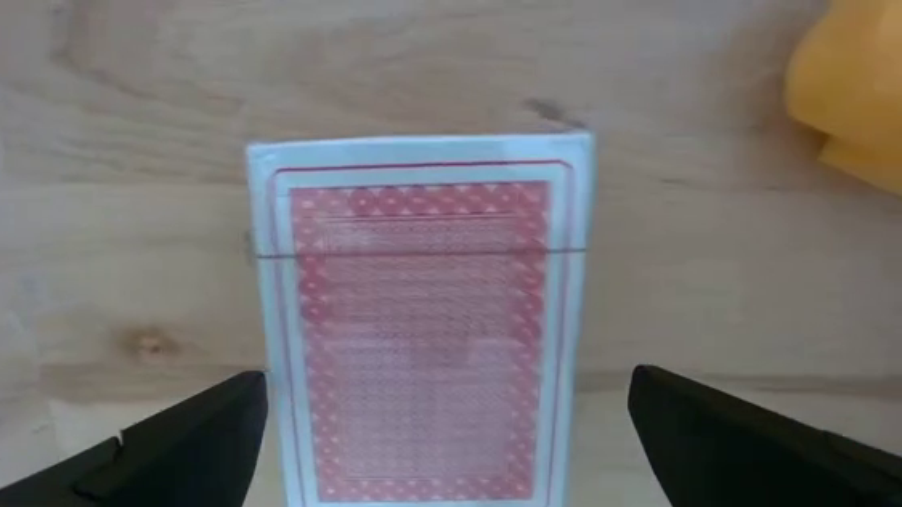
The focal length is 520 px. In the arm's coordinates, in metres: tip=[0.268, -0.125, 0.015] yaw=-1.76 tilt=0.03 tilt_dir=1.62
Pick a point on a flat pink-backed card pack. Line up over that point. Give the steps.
Flat pink-backed card pack: at (422, 329)
Spot straight below the gripper: (442, 355)
Gap right in the image ~ -0.004 m
Gap up in the image ~ 0.006 m
Image right, in the arm's axes = (cos(yaw), sin(yaw)) = (cos(-1.76), sin(-1.76)) = (-0.188, -0.982)
Image up, in the arm's axes = (-sin(yaw), cos(yaw)) = (0.982, -0.188)
Move = gap right * image right + gap up * image up = -0.004 * (-0.188, -0.982) + 0.006 * (0.982, -0.188) = (0.007, 0.003) m
Target = tip + move = (0.268, -0.125) + (0.007, 0.003) = (0.275, -0.122) m
Distance to move = sqrt(0.007**2 + 0.003**2) = 0.008 m
Lined up before the move (within 0.02 m)? 0.008 < 0.02, so yes
